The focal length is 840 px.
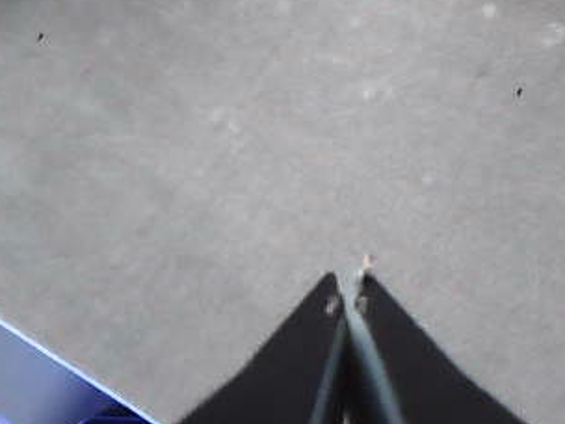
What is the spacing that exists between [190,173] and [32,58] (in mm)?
137

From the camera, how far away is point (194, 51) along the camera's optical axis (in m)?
0.518

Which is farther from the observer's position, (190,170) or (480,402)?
(190,170)

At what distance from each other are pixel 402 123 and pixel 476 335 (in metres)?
0.126

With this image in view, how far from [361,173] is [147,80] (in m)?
0.148

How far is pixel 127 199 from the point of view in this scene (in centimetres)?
50.0

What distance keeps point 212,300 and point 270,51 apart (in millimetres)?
154

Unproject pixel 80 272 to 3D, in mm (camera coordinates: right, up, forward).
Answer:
(-114, -33, 492)

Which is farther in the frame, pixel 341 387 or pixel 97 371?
pixel 97 371

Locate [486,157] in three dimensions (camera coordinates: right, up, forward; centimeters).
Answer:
(11.4, 3.0, 46.0)

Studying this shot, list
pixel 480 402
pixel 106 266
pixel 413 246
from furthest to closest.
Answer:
pixel 106 266 → pixel 413 246 → pixel 480 402

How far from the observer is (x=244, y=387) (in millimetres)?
95

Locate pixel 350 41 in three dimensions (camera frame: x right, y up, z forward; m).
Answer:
(0.041, 0.103, 0.498)

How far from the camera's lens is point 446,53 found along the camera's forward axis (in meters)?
0.483

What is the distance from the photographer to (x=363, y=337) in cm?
10.8

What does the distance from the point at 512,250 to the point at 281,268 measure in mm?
126

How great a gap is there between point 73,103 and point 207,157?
0.314 ft

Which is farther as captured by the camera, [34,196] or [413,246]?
[34,196]

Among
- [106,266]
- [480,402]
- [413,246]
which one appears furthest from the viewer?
[106,266]

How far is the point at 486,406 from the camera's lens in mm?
91

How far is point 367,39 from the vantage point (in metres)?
0.496

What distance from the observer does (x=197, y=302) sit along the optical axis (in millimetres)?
473

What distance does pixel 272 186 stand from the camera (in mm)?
483
